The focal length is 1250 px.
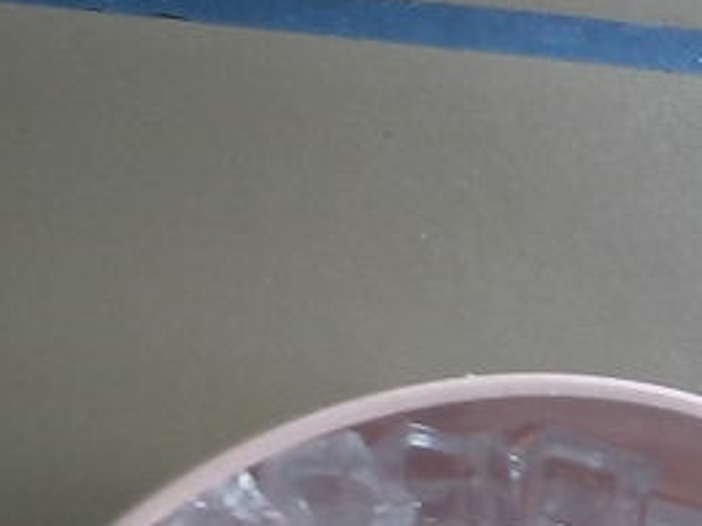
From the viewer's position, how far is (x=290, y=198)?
287mm

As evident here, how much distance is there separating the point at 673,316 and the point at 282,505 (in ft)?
0.392

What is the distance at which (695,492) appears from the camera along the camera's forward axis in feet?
0.814

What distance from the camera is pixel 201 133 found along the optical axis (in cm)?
28.2

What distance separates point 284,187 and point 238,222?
0.013 m

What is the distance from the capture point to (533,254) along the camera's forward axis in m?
0.299

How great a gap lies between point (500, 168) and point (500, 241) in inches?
0.67

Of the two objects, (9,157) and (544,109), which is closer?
(9,157)

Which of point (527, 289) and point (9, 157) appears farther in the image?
point (527, 289)

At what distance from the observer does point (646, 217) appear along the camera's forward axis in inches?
12.00

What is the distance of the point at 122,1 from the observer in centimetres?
27.8

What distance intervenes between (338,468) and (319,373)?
5.3 centimetres

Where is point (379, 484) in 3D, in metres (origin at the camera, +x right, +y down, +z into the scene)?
(0.005, 0.043, 0.242)

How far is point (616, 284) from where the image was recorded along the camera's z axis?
0.997ft

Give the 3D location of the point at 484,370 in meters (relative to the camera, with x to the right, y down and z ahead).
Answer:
(0.031, 0.025, 0.297)

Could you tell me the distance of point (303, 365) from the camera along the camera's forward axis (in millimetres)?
289

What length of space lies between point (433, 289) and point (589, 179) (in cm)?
4.5

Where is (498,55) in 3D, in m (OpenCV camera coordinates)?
(0.034, -0.048, 0.296)

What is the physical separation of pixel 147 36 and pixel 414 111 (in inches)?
2.51

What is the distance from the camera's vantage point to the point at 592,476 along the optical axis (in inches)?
9.78
